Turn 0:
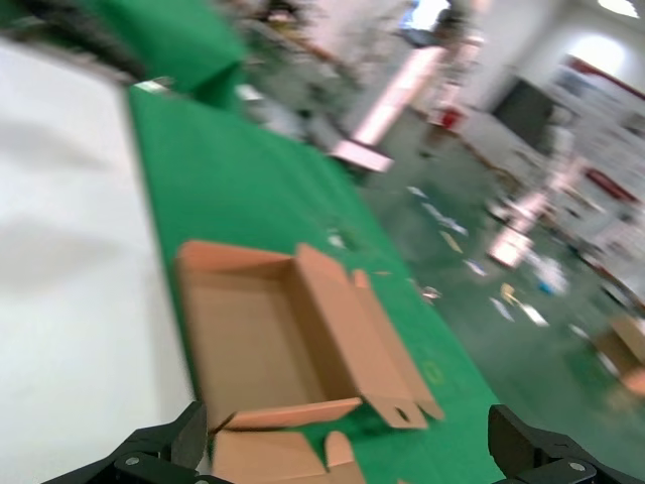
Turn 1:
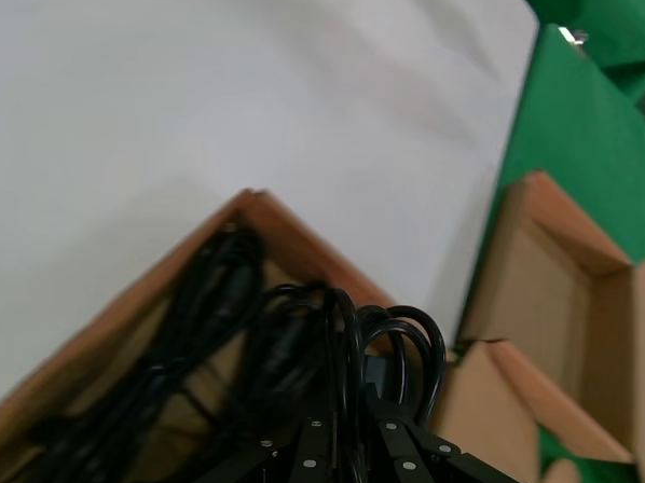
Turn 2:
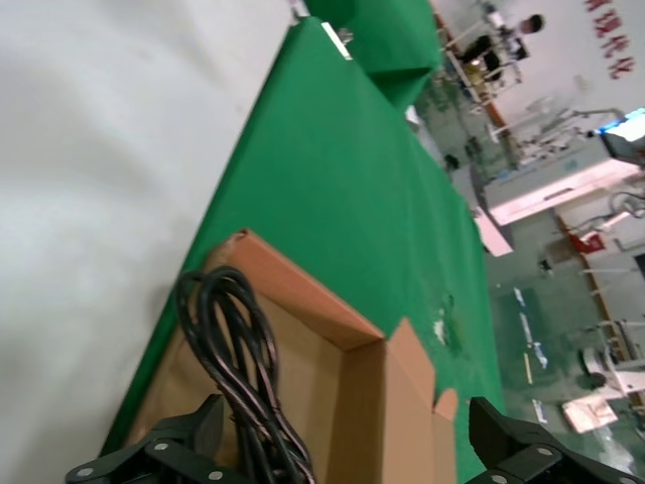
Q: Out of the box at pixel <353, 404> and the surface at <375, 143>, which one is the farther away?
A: The surface at <375, 143>, it's more distant.
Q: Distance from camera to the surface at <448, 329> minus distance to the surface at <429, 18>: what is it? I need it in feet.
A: -2.6 feet.
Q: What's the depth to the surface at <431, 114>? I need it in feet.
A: About 14.0 feet from the camera.
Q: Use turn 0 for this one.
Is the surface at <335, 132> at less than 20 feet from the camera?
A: yep
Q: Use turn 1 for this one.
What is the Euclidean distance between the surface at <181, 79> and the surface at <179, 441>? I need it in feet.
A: Roughly 0.8 feet.
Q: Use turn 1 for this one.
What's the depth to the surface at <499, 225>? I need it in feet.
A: About 1.5 feet.
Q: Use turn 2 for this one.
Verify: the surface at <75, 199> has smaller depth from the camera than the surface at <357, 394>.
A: yep
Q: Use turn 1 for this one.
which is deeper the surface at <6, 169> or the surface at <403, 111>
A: It would be the surface at <403, 111>.
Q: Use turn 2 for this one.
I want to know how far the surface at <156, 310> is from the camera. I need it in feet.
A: Depth: 0.9 feet.
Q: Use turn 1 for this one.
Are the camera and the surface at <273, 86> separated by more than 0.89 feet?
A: yep
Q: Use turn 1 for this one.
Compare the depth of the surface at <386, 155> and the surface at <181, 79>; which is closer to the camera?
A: the surface at <181, 79>
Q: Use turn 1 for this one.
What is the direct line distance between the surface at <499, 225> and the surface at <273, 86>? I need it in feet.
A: approx 0.9 feet
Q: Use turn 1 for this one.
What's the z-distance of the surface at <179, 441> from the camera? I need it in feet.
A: Close to 0.8 feet.
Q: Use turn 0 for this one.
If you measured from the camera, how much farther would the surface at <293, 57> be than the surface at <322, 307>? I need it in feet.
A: The surface at <293, 57> is farther by 18.2 feet.
